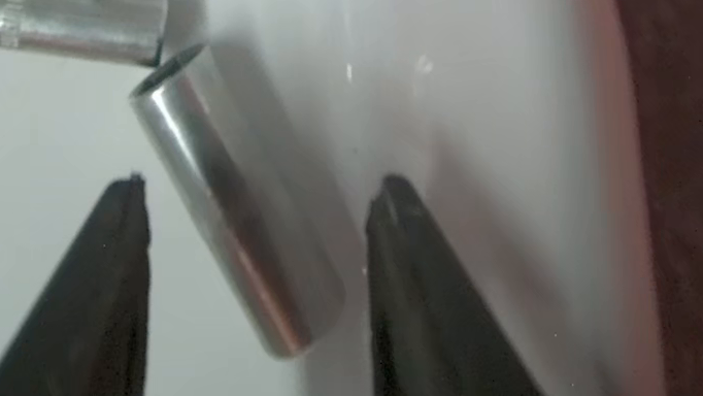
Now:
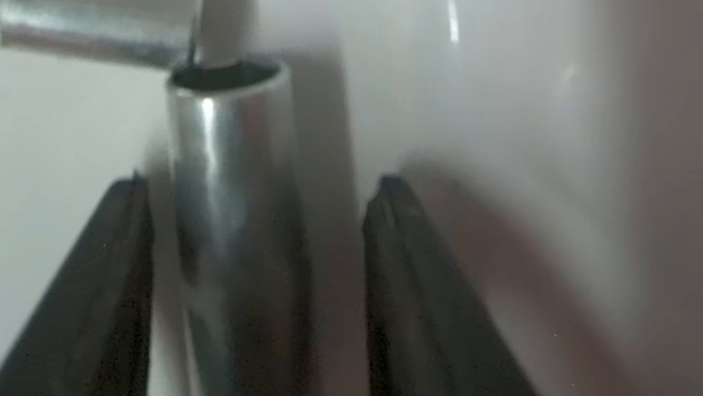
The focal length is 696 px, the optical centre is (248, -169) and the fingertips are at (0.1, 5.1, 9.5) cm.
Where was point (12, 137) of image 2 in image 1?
[23, 118]
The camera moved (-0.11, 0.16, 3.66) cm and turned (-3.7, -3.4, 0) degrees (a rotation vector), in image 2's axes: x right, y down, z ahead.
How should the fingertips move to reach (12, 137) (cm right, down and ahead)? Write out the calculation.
In image 1: (23, 118)
Lens distortion: small
With the camera's turn undone = (23, 118) rotated by (3.7, 3.4, 0) degrees = (73, 62)
Disparity in y = 62 - 137 = -75 px
Pixels from centre = 62 - (-169) = 231 px
Depth = (focal length * move down - pixels from centre * move ahead) / disparity = (696 * 0.16 - 231 * 3.66) / (-75) = (111.36 - 845.46) / (-75) = -734.1 / (-75) = 9.8 cm
Right of the camera: about -3.3 cm
Down from the camera: about 4.0 cm
From the fingertips = (right, down, depth) - fingertips = (-3.3, 4.0, 9.8) - (0.1, 5.1, 9.5) = (-3.4, -1.1, 0.3) cm
Between the fingers? maybe
